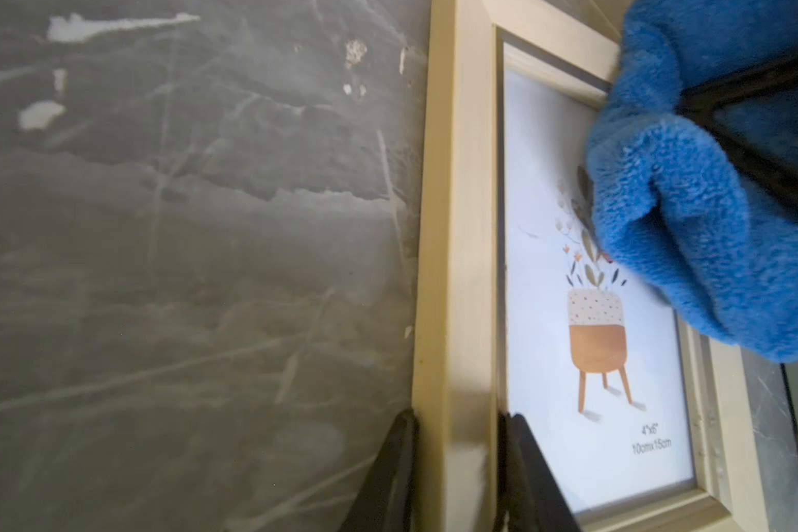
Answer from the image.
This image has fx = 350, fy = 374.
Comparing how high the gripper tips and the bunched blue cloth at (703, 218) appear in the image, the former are lower.
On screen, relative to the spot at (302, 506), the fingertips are higher.
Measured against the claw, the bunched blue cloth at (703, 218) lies right.
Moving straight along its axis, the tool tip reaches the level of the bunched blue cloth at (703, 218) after 4 cm.
